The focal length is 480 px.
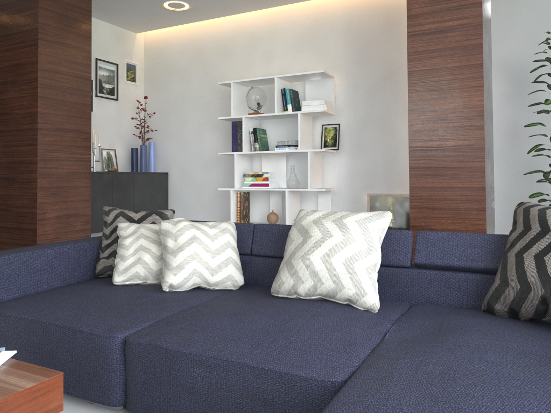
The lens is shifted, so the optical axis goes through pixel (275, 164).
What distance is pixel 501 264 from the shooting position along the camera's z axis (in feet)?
6.11

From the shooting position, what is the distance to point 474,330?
159 cm

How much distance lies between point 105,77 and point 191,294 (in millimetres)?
3631

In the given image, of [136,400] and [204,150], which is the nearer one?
[136,400]

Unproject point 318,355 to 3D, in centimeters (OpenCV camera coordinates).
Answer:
(13, 59, 147)

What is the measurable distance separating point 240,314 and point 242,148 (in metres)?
3.02

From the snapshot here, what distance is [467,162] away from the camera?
293cm

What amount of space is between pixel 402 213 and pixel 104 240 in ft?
8.58

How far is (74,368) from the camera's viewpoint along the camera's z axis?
178 cm

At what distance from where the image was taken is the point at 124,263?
2.36m

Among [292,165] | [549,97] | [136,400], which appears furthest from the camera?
[292,165]

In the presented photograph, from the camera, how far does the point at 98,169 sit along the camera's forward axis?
5.05 meters

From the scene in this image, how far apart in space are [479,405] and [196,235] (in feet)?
5.07

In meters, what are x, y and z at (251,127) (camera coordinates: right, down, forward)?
(-0.24, -0.36, 4.73)

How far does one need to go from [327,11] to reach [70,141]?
2695mm

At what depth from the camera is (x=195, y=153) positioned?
5.31 metres

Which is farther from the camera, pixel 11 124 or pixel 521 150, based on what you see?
pixel 11 124

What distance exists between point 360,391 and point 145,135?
16.0 feet

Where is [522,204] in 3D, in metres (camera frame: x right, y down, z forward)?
(1.03, 0.17, 1.98)

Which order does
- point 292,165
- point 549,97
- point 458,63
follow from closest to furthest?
point 458,63 → point 549,97 → point 292,165

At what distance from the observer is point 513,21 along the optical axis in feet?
12.4

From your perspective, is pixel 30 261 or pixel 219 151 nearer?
pixel 30 261

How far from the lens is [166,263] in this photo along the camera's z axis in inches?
89.2
